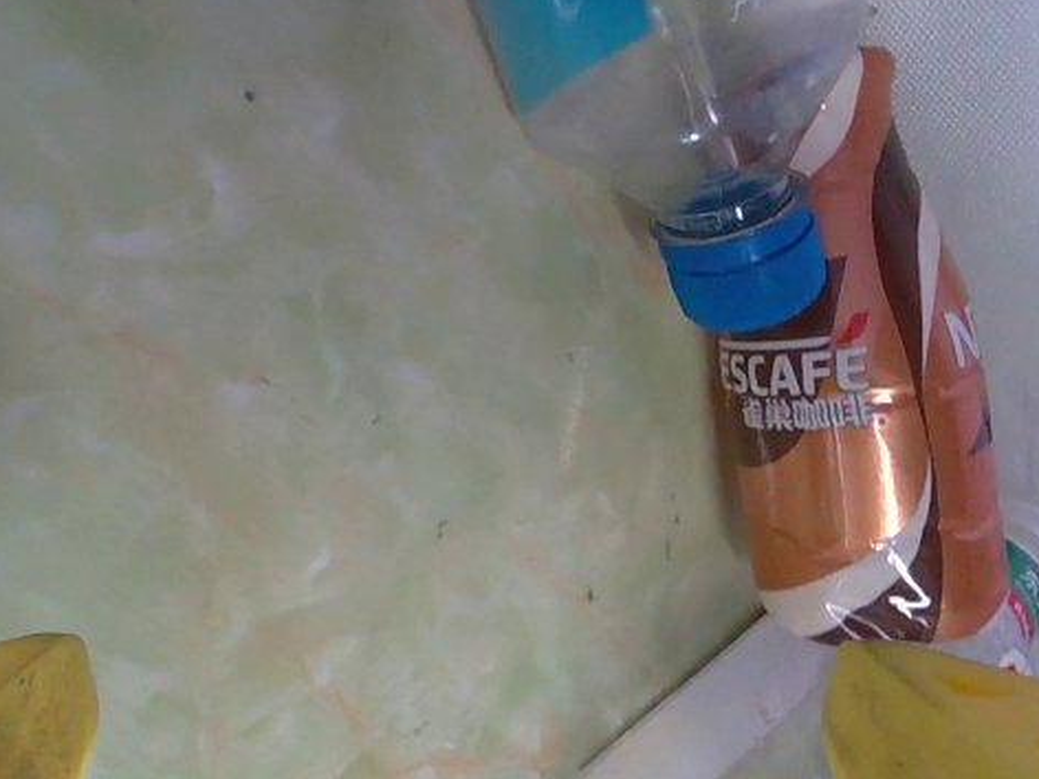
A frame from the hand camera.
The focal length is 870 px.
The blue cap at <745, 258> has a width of 0.029 m.
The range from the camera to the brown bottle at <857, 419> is 0.187 m.
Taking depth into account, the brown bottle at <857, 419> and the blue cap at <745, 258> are 0.051 m apart.
